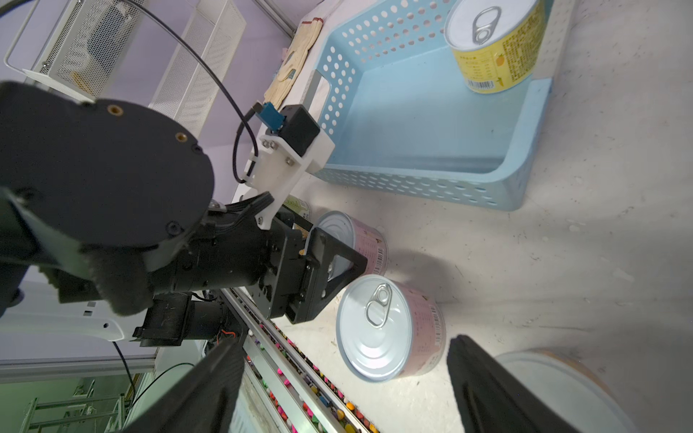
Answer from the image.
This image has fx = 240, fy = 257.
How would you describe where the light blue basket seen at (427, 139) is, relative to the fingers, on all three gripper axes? 3.9 inches to the right, 1.2 inches up, 9.1 inches forward
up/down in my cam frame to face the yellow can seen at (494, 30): up
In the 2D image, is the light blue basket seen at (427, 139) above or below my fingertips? above
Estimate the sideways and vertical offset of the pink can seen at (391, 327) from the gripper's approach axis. 1.4 inches to the right, 2.8 inches down
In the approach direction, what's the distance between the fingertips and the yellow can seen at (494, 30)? ~7.2 inches
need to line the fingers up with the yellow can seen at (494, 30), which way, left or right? right
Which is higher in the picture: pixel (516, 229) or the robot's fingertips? pixel (516, 229)
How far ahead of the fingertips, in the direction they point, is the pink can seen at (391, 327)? ~2.7 inches
